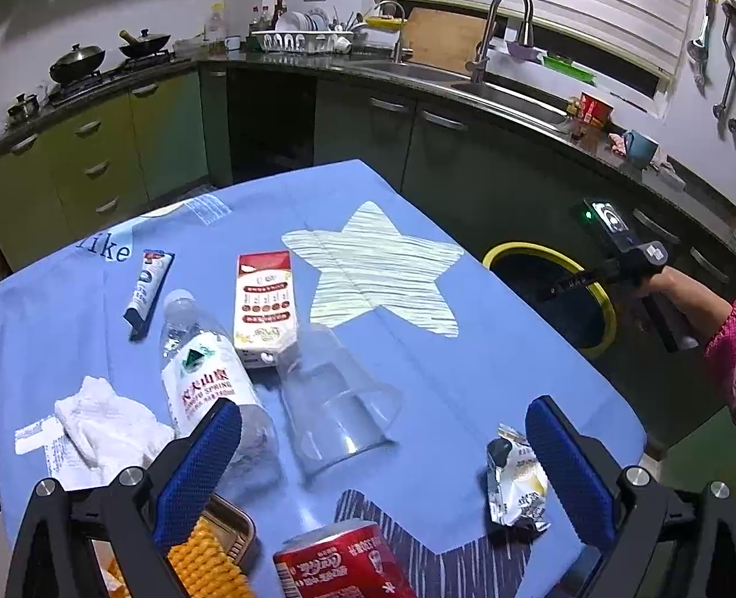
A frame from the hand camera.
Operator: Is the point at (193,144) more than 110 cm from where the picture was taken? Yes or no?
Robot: yes
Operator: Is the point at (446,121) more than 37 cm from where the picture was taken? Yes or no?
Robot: yes
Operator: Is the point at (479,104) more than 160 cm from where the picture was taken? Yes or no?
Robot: no
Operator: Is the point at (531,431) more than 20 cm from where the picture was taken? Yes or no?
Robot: no
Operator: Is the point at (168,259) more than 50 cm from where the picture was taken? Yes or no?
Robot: no
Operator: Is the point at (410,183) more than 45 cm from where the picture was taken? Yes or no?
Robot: yes
